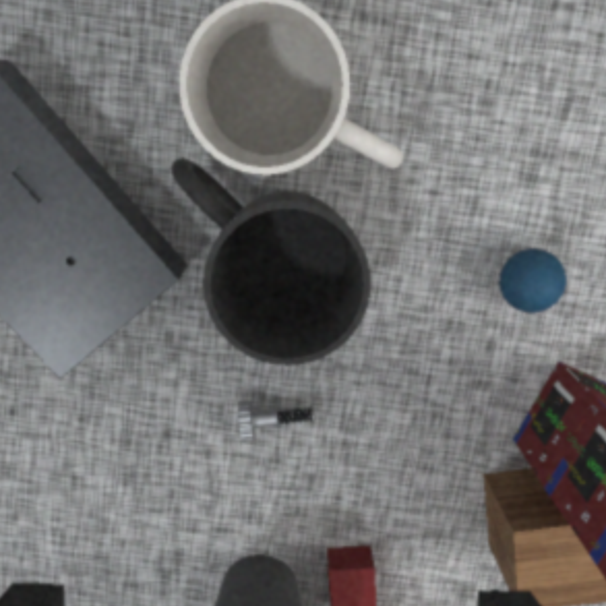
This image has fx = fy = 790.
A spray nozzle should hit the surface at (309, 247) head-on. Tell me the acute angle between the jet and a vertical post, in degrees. roughly 0 degrees
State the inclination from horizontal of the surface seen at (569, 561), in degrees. roughly 0 degrees
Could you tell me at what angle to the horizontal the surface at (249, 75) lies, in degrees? roughly 0 degrees
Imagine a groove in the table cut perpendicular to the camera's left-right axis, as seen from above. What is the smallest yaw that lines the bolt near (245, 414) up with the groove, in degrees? roughly 87 degrees
